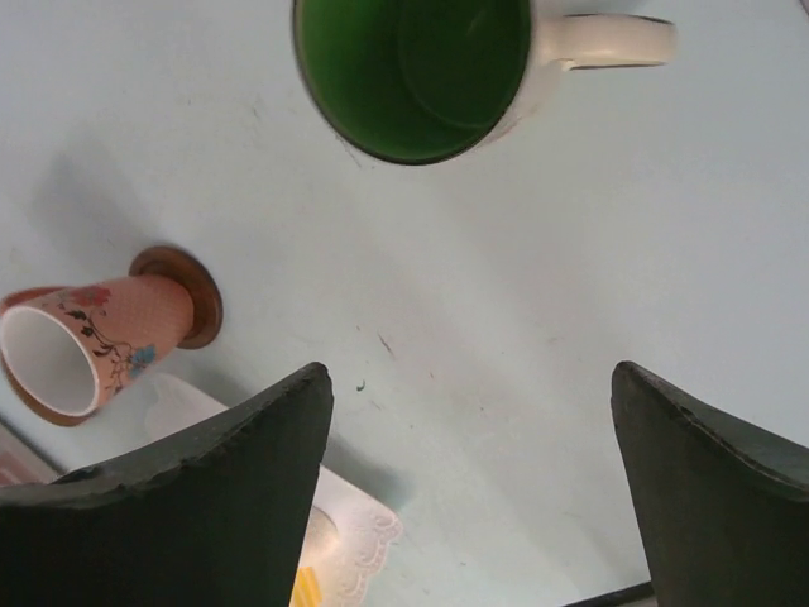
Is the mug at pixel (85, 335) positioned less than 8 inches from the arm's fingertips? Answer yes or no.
no

